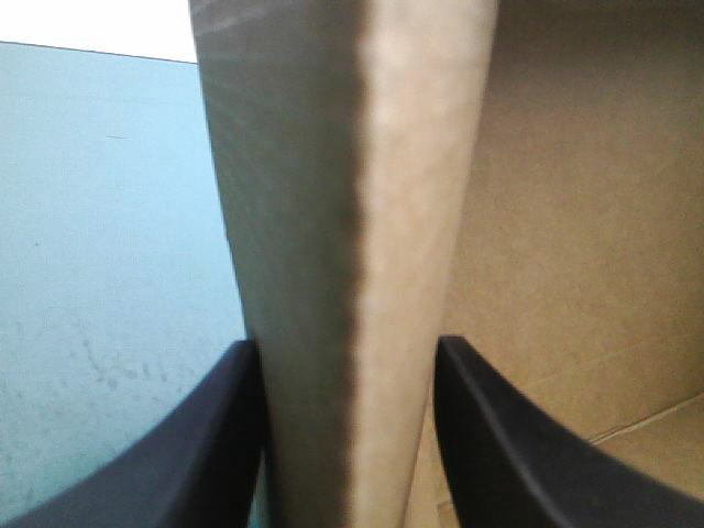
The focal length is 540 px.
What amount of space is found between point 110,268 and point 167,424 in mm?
308

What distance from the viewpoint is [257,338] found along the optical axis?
0.362 feet

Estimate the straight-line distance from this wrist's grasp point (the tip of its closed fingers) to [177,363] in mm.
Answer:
259

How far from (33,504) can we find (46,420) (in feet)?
0.14

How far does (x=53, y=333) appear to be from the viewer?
0.33m

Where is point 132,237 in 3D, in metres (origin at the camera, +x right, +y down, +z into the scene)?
(-0.151, 0.000, 0.384)

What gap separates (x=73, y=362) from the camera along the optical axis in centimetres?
32.0

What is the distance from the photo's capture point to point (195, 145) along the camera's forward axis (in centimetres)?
46.0

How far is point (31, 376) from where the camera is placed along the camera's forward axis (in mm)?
306

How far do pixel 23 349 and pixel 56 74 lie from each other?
0.762 ft

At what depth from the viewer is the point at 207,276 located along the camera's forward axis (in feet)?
1.29

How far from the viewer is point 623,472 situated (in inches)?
2.71

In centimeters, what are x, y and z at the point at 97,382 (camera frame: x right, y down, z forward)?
(-14.6, 8.5, 32.1)

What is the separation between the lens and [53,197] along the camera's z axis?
374mm

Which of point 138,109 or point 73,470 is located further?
point 138,109

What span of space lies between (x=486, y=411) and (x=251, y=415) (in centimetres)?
4.1

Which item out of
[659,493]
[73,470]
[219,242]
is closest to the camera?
[659,493]

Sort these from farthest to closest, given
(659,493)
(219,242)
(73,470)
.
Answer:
(219,242) > (73,470) > (659,493)

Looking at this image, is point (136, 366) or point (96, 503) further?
point (136, 366)

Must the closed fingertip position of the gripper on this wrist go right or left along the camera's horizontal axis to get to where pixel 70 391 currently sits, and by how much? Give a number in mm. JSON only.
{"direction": "left", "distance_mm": 159}

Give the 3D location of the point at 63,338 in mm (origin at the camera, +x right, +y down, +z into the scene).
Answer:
(-168, 60, 326)

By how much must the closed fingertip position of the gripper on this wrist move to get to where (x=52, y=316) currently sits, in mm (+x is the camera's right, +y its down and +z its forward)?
(-179, 16, 210)

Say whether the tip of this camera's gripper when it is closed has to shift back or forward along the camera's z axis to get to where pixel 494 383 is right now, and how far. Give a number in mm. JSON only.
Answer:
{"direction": "back", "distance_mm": 26}

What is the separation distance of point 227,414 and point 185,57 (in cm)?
50.1

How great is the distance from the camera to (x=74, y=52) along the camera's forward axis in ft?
1.49

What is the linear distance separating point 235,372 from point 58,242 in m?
0.31

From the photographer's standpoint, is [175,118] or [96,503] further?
[175,118]
